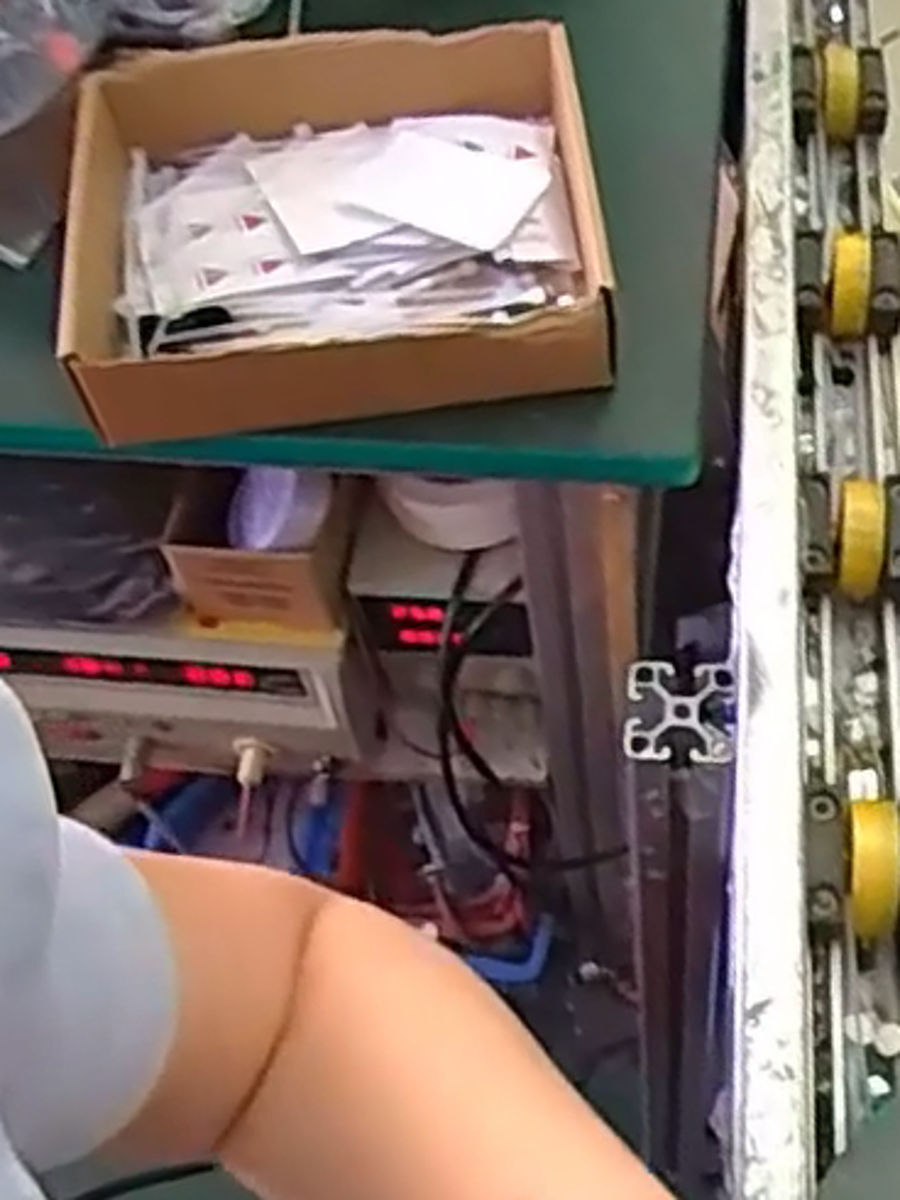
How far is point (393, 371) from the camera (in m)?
0.586
